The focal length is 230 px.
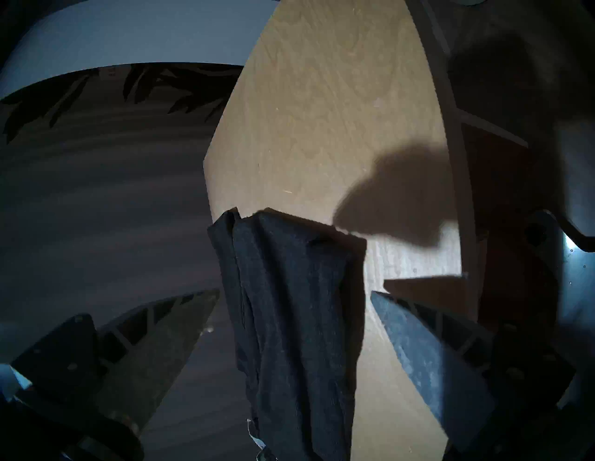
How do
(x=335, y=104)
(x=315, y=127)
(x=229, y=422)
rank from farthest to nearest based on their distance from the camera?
(x=229, y=422)
(x=315, y=127)
(x=335, y=104)

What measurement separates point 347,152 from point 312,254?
0.07 meters

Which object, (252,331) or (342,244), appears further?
(252,331)

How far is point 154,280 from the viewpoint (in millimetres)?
958

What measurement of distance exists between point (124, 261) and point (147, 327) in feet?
3.56

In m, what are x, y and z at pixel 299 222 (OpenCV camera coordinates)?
(0.004, -0.006, 0.196)

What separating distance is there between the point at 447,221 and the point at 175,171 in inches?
44.77

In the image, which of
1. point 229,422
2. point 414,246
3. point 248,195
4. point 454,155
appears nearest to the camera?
point 454,155

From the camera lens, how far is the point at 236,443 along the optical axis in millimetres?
1094

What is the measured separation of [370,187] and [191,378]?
1307 mm

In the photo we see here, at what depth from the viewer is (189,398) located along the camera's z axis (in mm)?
1012

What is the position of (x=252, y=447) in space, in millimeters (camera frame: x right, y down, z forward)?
(-250, 1308, 1131)

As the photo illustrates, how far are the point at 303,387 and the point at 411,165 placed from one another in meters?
0.21

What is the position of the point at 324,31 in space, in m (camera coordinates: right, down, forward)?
(0.019, -0.124, 0.124)

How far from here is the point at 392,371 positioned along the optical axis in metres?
0.13

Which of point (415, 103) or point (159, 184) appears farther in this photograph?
point (159, 184)

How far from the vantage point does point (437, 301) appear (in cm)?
9.7

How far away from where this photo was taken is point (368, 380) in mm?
148

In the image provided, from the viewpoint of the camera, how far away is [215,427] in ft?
3.46

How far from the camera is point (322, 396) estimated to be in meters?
0.18

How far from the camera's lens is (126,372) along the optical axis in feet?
0.17

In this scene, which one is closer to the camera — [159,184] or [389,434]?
[389,434]

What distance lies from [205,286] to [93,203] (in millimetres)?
619
